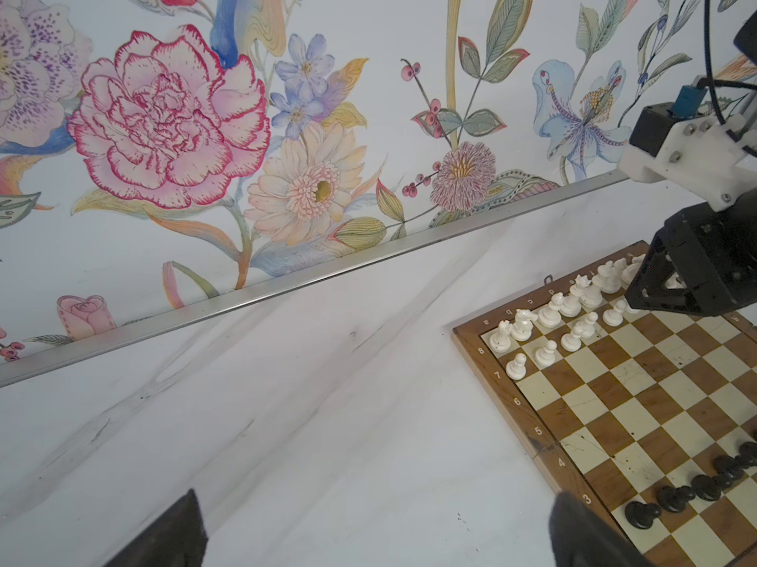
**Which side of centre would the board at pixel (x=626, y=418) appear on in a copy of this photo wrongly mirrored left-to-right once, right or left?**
left

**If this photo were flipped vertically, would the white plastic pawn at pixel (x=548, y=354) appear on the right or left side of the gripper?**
right

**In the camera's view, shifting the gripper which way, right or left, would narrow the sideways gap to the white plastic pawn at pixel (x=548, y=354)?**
right

